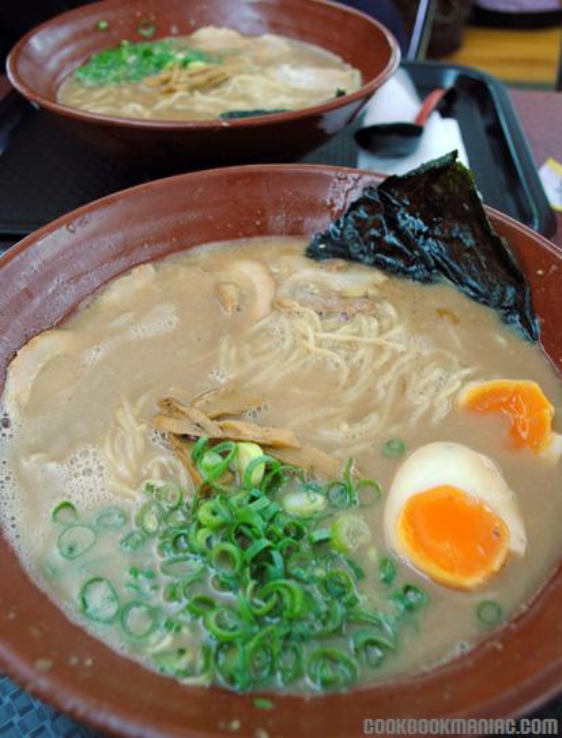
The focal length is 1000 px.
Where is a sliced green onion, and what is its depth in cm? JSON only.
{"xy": [100, 601], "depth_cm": 31.0}
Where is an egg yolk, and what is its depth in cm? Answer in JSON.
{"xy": [453, 537], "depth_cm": 31.8}
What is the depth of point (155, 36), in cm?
60.3
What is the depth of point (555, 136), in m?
0.54
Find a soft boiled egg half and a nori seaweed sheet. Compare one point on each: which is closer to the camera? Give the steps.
Soft boiled egg half: at (453, 515), depth ≈ 32.1 cm
Nori seaweed sheet: at (432, 238), depth ≈ 41.1 cm
Compare the depths: 32.1 < 41.1
Closer: soft boiled egg half
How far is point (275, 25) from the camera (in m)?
0.60
